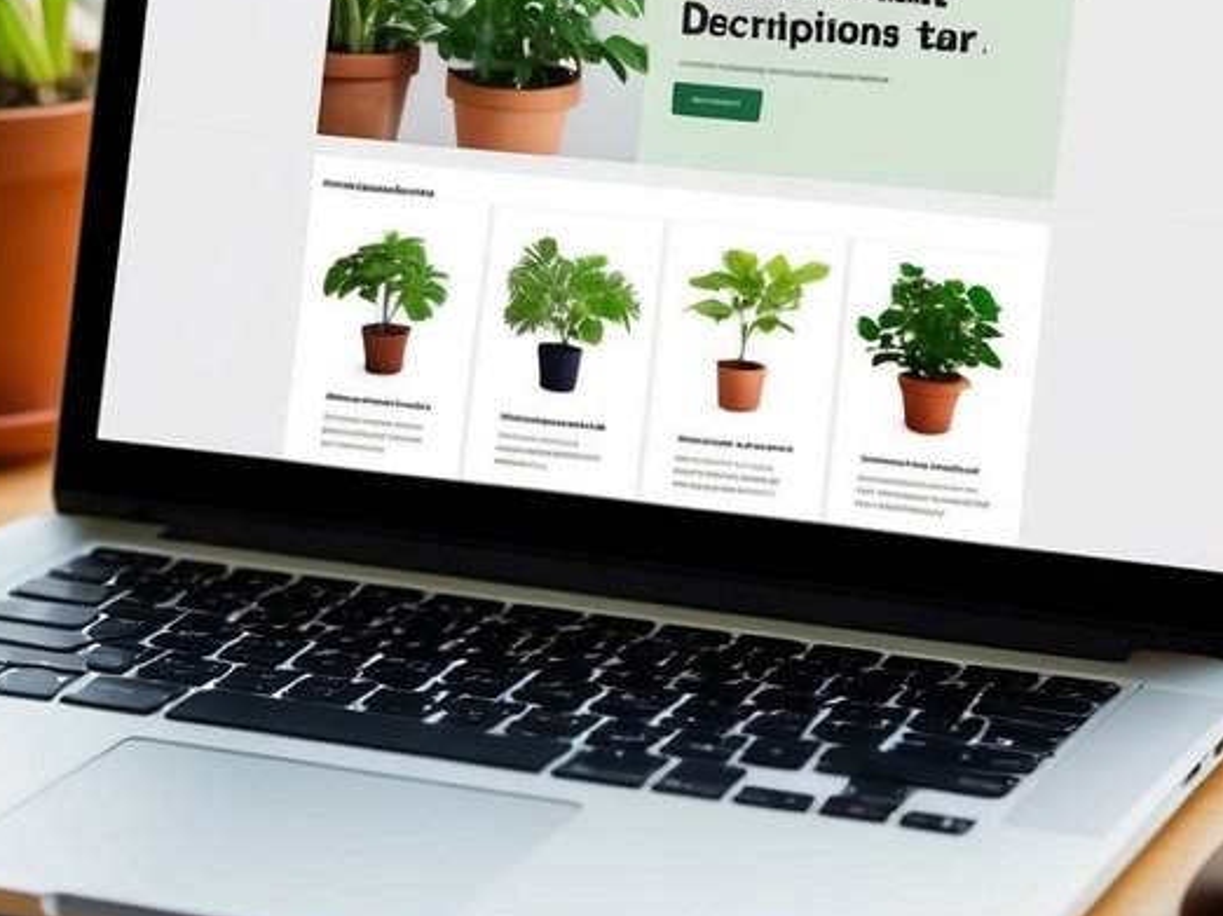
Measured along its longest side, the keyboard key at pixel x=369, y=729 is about 10.2cm.
